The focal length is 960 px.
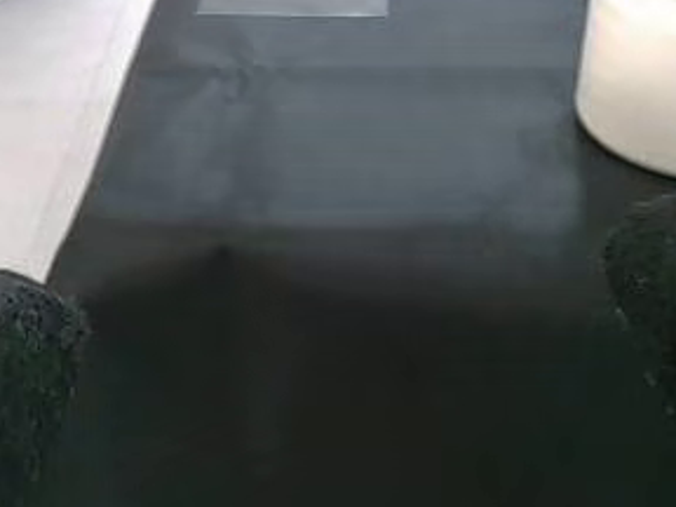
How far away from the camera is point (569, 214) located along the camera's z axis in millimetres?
237

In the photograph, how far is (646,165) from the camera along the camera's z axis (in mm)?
244

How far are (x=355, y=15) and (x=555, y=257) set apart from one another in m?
0.128

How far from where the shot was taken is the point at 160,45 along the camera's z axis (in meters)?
0.304

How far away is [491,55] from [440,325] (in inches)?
4.07

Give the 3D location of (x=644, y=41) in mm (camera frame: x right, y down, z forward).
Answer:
(71, -49, 223)

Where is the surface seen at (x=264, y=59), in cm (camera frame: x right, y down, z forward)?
(-2.4, -6.1, 29.6)

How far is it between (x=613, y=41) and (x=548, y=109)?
0.135ft

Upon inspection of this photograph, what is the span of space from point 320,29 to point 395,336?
12.1 cm

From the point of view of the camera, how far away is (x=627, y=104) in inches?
9.37

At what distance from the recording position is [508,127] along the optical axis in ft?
0.871

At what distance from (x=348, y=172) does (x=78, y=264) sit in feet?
0.243

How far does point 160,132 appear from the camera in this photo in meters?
0.267

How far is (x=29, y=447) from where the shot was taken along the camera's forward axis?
88 mm

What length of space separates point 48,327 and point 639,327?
0.198 feet

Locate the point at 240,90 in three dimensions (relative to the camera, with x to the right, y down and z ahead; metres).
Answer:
(-0.030, -0.049, 0.283)

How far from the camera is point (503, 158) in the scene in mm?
255

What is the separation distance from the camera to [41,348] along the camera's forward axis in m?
0.091
